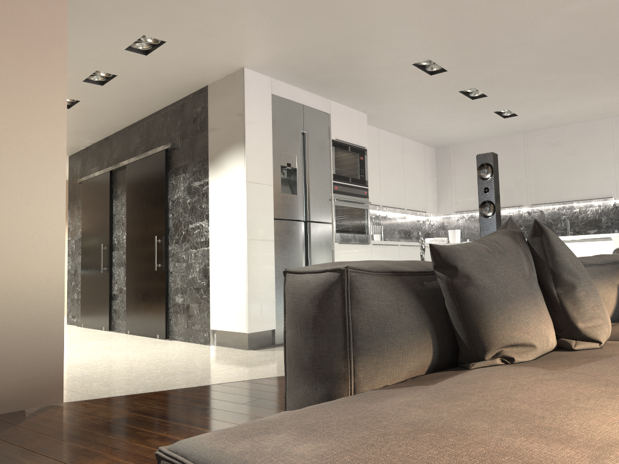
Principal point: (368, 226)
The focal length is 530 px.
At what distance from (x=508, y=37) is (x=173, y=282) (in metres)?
3.98

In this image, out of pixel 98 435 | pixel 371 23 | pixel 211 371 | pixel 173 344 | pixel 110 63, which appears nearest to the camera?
pixel 98 435

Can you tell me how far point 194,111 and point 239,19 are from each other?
1721 mm

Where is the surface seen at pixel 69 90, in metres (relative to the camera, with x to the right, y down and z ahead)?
(-2.91, -1.33, 5.18)

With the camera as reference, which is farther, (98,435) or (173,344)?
(173,344)

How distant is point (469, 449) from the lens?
2.44ft

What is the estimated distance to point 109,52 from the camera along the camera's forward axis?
4.35 meters

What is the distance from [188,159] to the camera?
17.6 feet

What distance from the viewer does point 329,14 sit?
150 inches

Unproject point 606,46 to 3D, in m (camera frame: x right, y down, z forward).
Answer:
(2.04, -1.54, 4.55)

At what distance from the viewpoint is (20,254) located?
2796 millimetres

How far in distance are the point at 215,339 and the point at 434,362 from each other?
13.1ft

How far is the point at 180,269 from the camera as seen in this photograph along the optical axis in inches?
214

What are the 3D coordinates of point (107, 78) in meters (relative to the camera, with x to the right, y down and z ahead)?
(-2.46, -1.40, 5.02)

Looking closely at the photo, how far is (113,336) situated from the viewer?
19.8 feet

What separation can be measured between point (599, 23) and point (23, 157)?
4.02 meters

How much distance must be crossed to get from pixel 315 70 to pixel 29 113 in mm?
2558

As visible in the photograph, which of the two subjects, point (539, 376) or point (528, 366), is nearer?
point (539, 376)

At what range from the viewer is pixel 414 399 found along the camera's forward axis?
1022 millimetres

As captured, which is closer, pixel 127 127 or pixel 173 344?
pixel 173 344

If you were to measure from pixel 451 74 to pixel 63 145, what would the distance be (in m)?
3.41

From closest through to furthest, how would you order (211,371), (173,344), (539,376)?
(539,376)
(211,371)
(173,344)

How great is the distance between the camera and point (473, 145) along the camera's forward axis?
25.8 feet
